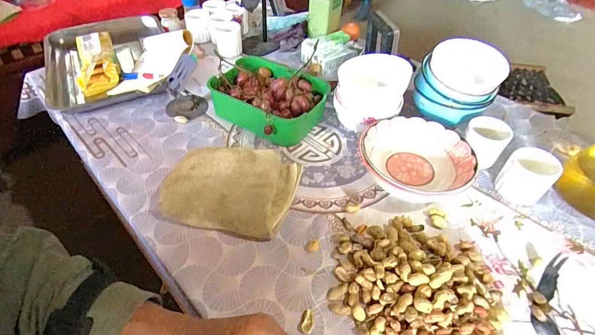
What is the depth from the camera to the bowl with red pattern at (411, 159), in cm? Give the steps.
Opposite edges: (361, 159), (477, 159)
True span parallel to the image plane ≈ 19.2 cm
Span in pixels = 477 - 361 = 116 px
Focal length ≈ 340 px
Distance from the camera = focal length × true span / span in pixels = 340 × 19.2 / 116 = 56.3 cm
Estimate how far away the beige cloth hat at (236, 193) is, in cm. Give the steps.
Opposite edges: (157, 193), (295, 193)
True span parallel to the image plane ≈ 22.2 cm
Span in pixels = 295 - 157 = 138 px
Distance from the camera = focal length × true span / span in pixels = 340 × 22.2 / 138 = 54.7 cm
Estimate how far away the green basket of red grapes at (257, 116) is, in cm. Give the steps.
Opposite edges: (208, 79), (321, 120)
True span parallel to the image plane ≈ 24.3 cm
Span in pixels = √((321 - 208)² + (120 - 79)²) = 120 px
Distance from the camera = focal length × true span / span in pixels = 340 × 24.3 / 120 = 68.8 cm
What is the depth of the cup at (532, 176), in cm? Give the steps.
Opposite edges: (546, 151), (509, 202)
True span parallel to the image plane ≈ 9.9 cm
Span in pixels = √((546 - 509)² + (202 - 151)²) = 63 px
Distance from the camera = focal length × true span / span in pixels = 340 × 9.9 / 63 = 53.4 cm
